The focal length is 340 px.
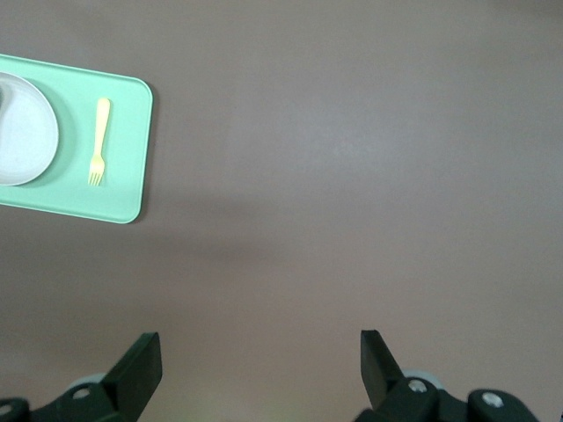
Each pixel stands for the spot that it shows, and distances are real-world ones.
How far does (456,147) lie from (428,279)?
0.846 feet

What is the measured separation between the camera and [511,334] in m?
0.68

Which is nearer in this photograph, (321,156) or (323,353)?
(321,156)

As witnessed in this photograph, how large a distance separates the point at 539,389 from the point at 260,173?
0.73m

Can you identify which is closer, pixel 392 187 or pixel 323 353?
pixel 392 187

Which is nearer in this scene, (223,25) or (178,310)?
(223,25)

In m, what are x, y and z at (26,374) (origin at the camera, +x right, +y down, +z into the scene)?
(-0.520, 0.328, 0.684)

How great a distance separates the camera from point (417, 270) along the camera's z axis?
2.176 feet

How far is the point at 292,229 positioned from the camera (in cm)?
65.0

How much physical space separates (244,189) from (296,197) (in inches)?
3.93

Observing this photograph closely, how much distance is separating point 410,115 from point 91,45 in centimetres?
58.7

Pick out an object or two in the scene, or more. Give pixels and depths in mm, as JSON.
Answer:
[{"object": "tray", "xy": [123, 175], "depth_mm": 629}]

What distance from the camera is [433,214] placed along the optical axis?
0.65 metres

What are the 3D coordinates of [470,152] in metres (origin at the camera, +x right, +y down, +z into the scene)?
(0.349, -0.112, 0.633)

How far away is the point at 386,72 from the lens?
611mm

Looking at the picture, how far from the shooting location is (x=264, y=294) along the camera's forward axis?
66.7cm

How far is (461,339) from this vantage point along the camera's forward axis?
2.245ft

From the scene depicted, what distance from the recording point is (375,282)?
0.67m
